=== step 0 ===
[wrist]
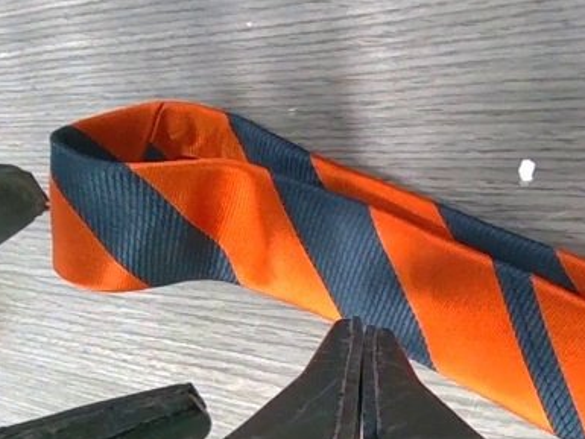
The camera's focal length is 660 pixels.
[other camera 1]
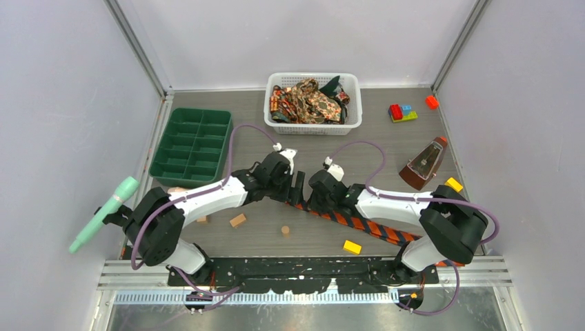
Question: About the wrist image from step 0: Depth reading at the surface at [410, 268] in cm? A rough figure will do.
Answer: Maybe 15 centimetres.

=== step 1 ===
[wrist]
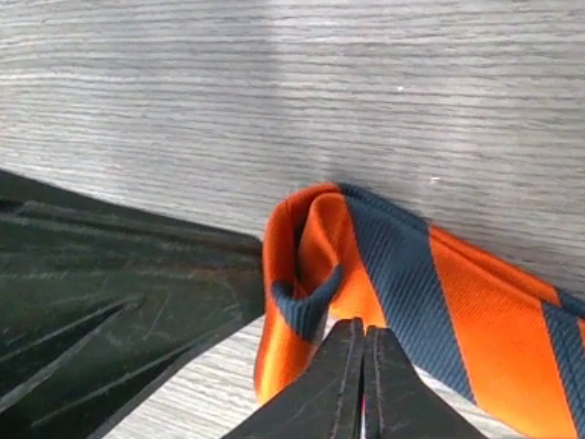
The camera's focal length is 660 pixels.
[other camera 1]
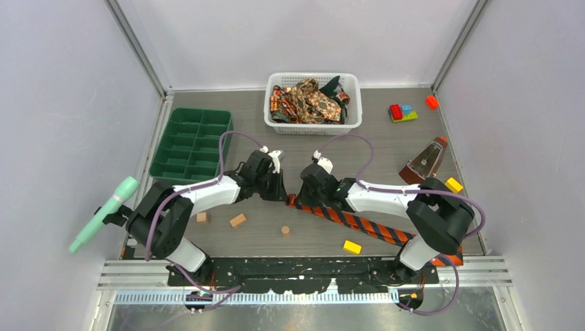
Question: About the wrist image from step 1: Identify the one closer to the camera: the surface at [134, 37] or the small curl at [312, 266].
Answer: The small curl at [312, 266], it seems.

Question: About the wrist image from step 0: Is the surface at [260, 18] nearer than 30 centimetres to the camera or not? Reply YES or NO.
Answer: YES

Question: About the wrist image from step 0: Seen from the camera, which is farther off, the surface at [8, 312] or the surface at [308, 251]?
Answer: The surface at [8, 312] is further.

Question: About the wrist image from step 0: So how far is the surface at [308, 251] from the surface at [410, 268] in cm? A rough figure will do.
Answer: Roughly 3 centimetres.

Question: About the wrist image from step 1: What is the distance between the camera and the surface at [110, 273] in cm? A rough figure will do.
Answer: The camera is 14 centimetres from the surface at [110, 273].

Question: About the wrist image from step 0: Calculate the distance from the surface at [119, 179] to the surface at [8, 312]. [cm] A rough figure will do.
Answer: ~16 centimetres

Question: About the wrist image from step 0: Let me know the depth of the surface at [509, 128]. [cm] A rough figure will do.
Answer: The surface at [509, 128] sits about 14 centimetres away.

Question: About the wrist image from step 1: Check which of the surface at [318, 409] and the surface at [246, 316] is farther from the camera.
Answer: The surface at [246, 316] is deeper.

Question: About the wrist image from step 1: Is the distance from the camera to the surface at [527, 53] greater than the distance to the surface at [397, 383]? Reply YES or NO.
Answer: YES

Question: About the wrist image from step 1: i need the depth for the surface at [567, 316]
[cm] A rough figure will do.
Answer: Depth: 14 centimetres.

